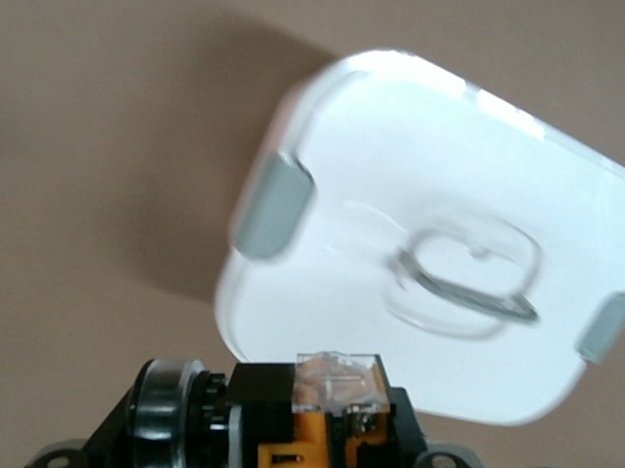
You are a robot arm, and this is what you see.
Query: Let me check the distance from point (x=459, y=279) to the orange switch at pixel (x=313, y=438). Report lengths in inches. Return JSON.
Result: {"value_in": 10.7}
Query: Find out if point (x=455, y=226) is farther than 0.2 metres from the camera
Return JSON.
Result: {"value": true}
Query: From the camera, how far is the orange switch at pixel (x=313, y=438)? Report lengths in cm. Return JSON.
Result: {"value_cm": 12.7}
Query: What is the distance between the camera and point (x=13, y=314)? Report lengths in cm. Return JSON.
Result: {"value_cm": 45.3}
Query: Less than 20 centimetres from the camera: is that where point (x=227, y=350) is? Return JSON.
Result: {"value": false}
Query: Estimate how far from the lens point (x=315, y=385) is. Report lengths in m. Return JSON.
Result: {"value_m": 0.137}
